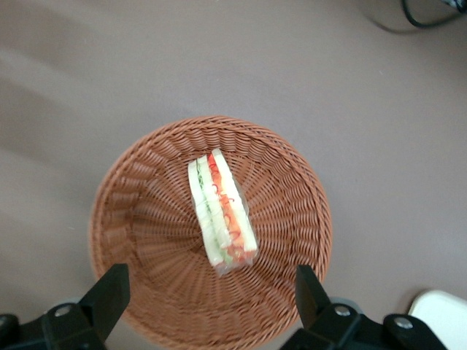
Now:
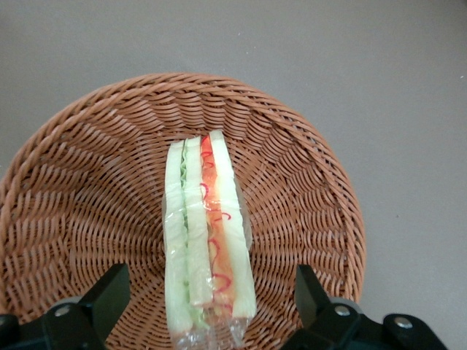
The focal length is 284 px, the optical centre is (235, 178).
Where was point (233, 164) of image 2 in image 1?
[231, 168]
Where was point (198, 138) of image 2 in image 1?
[205, 156]
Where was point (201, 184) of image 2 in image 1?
[212, 184]
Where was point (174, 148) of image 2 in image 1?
[191, 166]
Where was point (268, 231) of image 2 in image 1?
[265, 208]
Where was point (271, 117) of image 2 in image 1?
[248, 134]
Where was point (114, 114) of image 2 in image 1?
[150, 153]
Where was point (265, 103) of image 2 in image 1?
[243, 126]
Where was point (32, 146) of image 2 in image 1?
[106, 183]
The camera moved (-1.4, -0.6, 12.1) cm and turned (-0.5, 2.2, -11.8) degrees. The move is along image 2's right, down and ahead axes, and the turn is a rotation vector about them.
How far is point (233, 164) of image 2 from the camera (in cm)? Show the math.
In image 1: (231, 168)
Lens distortion: small
Corrected for the turn = (231, 168) rotated by (0.5, -2.2, 11.8) degrees = (223, 164)
Parallax in x = 223 - 233 = -10 px
Pixels from centre = 223 - 235 = -12 px
Depth = (focal length * move right - pixels from centre * move ahead) / parallax = (284 * (-1.4) - (-12) * 12.1) / (-10) = (-397.6 - (-145.2)) / (-10) = -252.4 / (-10) = 25.2 cm
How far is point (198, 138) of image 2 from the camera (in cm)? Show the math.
In image 1: (205, 156)
Lens distortion: small
Corrected for the turn = (205, 156) rotated by (0.5, -2.2, 11.8) degrees = (199, 147)
Parallax in y = 147 - 138 = 9 px, too small to triangulate
Depth: about 23.3 cm
